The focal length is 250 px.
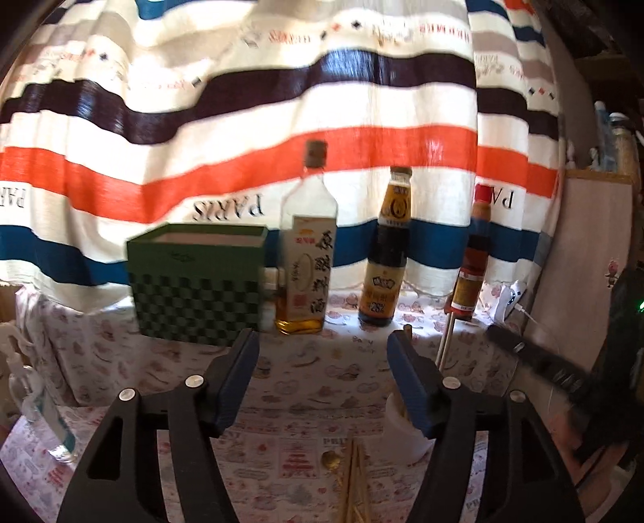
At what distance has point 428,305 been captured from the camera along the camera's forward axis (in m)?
0.460

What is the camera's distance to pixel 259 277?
0.864 ft

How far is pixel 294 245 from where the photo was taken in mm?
291

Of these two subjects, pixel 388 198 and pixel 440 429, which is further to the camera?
pixel 388 198

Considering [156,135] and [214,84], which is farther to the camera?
[156,135]

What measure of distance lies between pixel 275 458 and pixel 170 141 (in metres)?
0.466

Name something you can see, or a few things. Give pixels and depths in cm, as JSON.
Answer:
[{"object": "gold spoon", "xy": [331, 458], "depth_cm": 26.3}]

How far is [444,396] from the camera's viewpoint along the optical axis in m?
0.069

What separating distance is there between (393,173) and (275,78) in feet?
0.725

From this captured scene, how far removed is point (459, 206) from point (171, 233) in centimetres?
43.5

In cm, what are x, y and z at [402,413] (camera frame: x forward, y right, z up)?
(24.9, 9.9, -17.5)

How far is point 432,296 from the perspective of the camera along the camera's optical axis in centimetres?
33.6

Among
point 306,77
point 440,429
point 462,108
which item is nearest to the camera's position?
point 440,429

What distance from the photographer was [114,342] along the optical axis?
0.280 metres

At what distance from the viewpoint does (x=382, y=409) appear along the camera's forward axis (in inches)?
14.71

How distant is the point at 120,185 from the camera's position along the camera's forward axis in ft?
0.889

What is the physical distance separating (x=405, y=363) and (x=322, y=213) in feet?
0.756

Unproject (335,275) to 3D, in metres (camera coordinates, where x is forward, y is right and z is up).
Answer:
(0.380, 0.022, -0.011)
